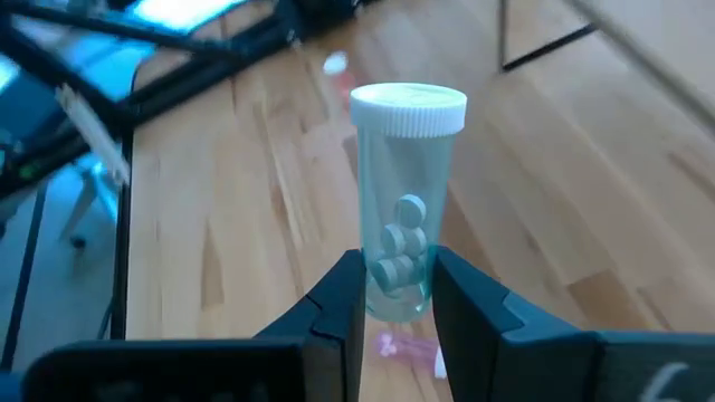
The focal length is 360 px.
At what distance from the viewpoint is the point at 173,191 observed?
19.21 inches

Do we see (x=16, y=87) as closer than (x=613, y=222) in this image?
No

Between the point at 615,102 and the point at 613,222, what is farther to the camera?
the point at 615,102

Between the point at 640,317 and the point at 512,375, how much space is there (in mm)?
290

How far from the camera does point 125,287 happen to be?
17.29 inches

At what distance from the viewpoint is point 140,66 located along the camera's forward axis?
65.2 centimetres

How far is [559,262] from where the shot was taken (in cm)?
30.5

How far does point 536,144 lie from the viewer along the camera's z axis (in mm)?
358

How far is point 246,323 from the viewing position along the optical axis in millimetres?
368

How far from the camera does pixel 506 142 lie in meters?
0.368

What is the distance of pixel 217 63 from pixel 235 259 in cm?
32.8

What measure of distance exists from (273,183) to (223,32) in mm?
349

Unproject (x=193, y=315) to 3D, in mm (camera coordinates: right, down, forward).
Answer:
(-187, 125, 391)

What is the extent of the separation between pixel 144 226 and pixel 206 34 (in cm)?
36.7

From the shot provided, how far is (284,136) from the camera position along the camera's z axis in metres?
0.470

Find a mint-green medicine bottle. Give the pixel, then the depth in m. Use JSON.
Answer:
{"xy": [403, 201], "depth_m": 0.094}

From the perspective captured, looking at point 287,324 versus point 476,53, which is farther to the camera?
point 476,53

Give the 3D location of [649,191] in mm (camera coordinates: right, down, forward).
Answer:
(244, -8, 307)
